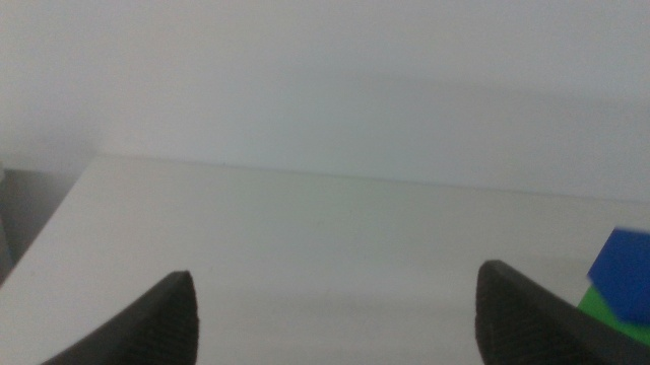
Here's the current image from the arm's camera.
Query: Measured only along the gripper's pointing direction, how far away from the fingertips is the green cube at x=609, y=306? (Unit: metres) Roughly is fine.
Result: 0.17 meters
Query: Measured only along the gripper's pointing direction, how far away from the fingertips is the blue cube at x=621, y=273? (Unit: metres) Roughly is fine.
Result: 0.18 meters
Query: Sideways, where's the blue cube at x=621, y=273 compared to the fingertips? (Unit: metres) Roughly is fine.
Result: 0.21 meters right
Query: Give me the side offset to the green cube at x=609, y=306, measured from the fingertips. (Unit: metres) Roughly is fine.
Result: 0.20 meters right
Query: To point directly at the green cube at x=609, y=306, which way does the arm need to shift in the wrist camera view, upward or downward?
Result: down
